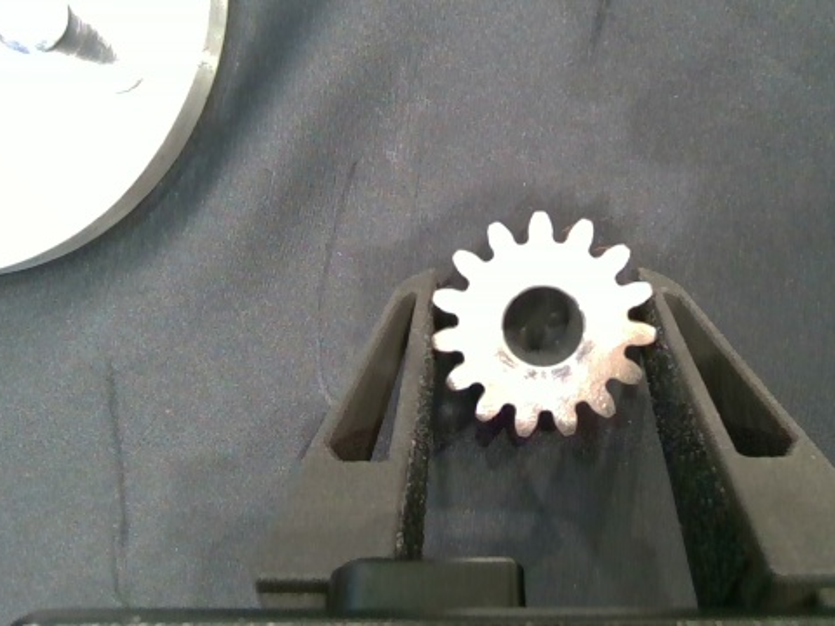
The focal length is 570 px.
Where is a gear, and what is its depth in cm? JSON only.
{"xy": [547, 331], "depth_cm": 11.6}
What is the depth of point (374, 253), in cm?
12.8
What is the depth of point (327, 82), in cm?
12.4
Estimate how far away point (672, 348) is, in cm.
9.3
